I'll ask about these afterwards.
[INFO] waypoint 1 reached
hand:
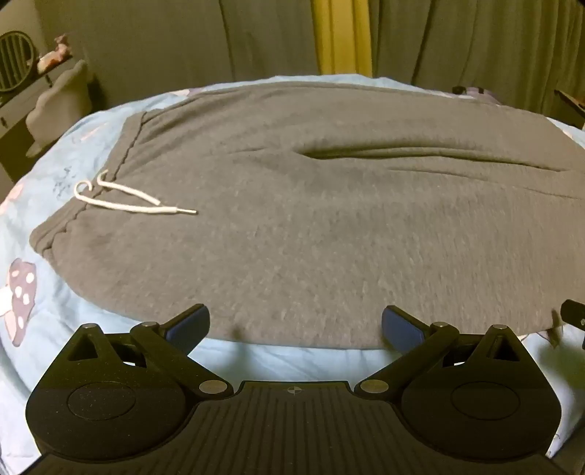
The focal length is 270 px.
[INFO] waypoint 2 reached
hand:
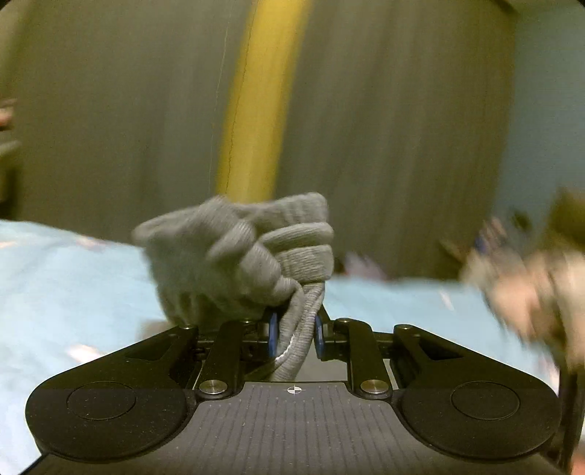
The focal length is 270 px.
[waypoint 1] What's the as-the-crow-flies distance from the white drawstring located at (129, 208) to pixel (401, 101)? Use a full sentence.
Between the white drawstring located at (129, 208) and pixel (401, 101), the distance is 0.442 meters.
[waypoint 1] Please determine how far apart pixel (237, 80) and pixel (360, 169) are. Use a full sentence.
The direct distance between pixel (237, 80) and pixel (360, 169) works out to 1.130 meters.
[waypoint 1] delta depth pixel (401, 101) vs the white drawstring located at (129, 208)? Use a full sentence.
The distance from the camera to pixel (401, 101) exceeds that to the white drawstring located at (129, 208) by 0.139 meters.
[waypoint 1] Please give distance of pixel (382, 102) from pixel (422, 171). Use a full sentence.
The estimated distance from pixel (422, 171) to pixel (382, 102) is 0.184 meters.
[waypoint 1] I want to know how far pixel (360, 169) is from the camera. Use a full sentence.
Pixel (360, 169) has a depth from the camera of 0.286 meters.
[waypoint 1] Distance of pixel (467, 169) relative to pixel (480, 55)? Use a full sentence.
Pixel (480, 55) and pixel (467, 169) are 1.082 meters apart.
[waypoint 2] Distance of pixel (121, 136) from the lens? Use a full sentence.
The range from the camera to pixel (121, 136) is 0.947 meters.
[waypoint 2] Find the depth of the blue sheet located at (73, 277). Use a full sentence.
Along the camera's viewing axis, the blue sheet located at (73, 277) is 0.352 meters out.
